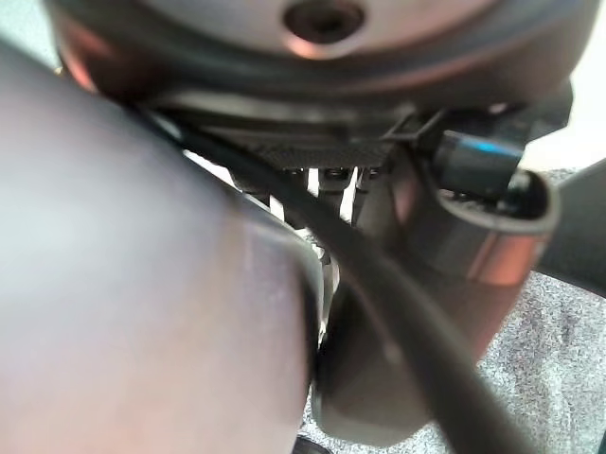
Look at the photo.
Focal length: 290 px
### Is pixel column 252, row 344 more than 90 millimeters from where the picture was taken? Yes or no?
no

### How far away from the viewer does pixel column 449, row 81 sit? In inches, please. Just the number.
1.9

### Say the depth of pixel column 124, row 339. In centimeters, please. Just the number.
4.4

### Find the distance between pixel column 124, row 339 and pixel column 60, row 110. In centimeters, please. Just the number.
3.5

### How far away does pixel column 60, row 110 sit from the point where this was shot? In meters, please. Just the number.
0.041

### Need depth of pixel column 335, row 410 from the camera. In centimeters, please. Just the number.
8.4

